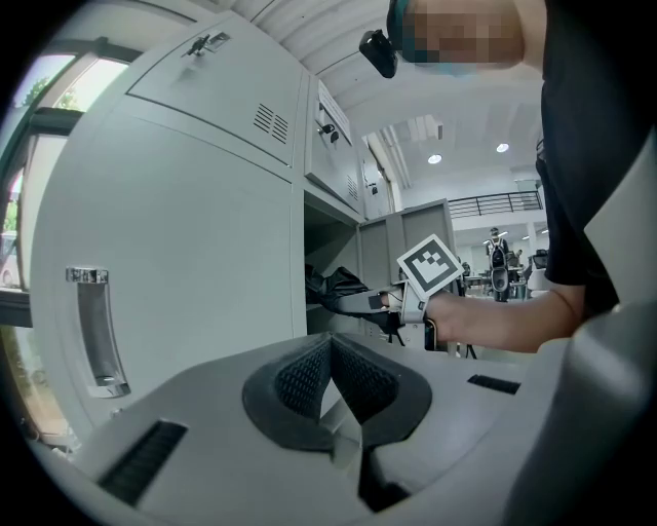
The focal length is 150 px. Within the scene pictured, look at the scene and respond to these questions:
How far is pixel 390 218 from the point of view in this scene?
387mm

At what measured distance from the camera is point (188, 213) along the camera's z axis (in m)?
0.116

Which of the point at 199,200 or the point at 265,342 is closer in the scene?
the point at 199,200

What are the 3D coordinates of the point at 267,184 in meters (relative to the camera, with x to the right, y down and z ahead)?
(-0.088, -0.110, 0.198)

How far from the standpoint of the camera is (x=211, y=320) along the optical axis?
12.8cm

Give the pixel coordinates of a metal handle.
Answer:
[95,330]

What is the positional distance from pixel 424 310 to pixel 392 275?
220 millimetres

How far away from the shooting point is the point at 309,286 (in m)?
0.296

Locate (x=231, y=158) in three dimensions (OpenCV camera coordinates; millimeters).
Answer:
(-121, -128, 152)

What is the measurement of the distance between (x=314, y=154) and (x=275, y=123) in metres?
0.096

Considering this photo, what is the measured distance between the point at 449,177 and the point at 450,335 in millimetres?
6759

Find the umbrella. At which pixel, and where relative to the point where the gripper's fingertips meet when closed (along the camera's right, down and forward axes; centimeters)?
[331, 285], offset (-0.5, -1.1, 17.3)

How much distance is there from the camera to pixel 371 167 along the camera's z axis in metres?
0.640

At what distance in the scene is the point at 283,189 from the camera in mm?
224

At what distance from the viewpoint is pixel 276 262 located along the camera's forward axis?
0.672 ft

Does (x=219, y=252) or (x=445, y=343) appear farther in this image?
(x=445, y=343)

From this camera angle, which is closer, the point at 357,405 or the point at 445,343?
the point at 357,405

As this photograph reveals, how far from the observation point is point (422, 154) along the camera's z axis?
4050 millimetres

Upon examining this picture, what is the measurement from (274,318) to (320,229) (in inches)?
17.19
